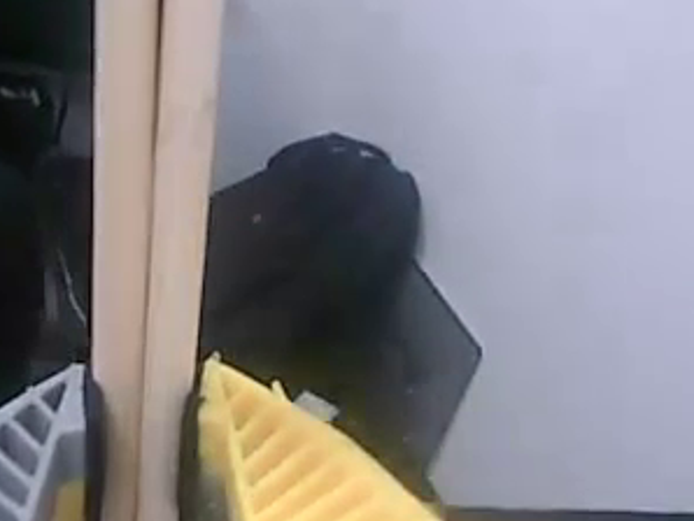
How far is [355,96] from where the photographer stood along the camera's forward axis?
138.3 cm

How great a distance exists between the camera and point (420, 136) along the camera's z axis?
1.237 metres

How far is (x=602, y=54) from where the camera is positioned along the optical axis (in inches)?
38.45

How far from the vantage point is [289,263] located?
1.254 meters

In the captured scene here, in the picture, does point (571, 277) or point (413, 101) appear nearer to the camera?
point (571, 277)

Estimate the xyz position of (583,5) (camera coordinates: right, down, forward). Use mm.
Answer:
(217, -237, 1005)

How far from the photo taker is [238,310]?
125.1cm

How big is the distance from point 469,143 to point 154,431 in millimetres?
1039

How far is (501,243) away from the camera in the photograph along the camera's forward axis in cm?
108.9

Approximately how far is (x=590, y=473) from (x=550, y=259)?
19.8 cm

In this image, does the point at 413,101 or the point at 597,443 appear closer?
the point at 597,443

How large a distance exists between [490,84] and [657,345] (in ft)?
1.171

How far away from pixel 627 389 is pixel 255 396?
0.836 metres

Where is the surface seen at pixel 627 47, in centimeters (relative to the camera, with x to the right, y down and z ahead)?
(24.2, -18.6, 94.9)

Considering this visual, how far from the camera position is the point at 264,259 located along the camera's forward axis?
4.149 feet

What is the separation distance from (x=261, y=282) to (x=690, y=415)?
0.545 metres

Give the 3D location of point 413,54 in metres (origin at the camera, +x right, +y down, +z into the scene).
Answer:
(0.078, -0.245, 1.266)

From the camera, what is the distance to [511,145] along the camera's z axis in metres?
1.086

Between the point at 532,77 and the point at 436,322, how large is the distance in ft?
0.932

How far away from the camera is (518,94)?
3.557 feet
